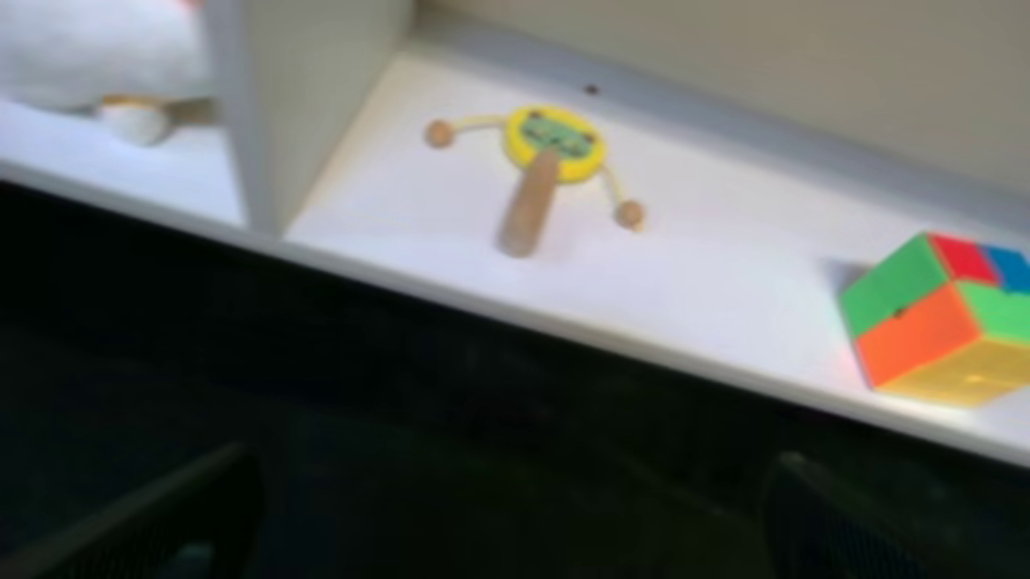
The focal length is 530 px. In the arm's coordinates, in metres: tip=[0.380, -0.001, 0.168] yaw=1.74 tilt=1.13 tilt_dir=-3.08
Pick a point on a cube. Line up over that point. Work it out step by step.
Cube: at (942, 314)
Going straight down, the gripper lands at: (432, 574)
Offset right in the image ≈ 0.171 m
Offset up in the image ≈ 0.080 m
Image right, in the arm's axes = (cos(yaw), sin(yaw)) = (cos(1.74), sin(1.74)) = (-0.168, 0.986)
Image up, in the arm's axes = (-sin(yaw), cos(yaw)) = (-0.986, -0.168)
Move = offset right * image right + offset up * image up = 0.171 * (-0.168, 0.986) + 0.080 * (-0.986, -0.168) = (-0.108, 0.155) m
Target = tip + move = (0.380, -0.001) + (-0.108, 0.155) = (0.272, 0.154) m
Distance to move = sqrt((-0.108)^2 + 0.155^2) = 0.189 m
Lined up before moving (within 0.02 m)? 0.189 >= 0.02, so no
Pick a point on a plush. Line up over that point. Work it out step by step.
Plush: at (89, 57)
Going straight down, the gripper lands at: (432, 574)
Offset right in the image ≈ -0.143 m
Offset up in the image ≈ 0.132 m
Image right, in the arm's axes = (cos(yaw), sin(yaw)) = (cos(1.74), sin(1.74)) = (-0.168, 0.986)
Image up, in the arm's axes = (-sin(yaw), cos(yaw)) = (-0.986, -0.168)
Move = offset right * image right + offset up * image up = -0.143 * (-0.168, 0.986) + 0.132 * (-0.986, -0.168) = (-0.106, -0.163) m
Target = tip + move = (0.380, -0.001) + (-0.106, -0.163) = (0.274, -0.164) m
Distance to move = sqrt((-0.106)^2 + (-0.163)^2) = 0.194 m
Lined up before moving (within 0.02 m)? 0.194 >= 0.02, so no
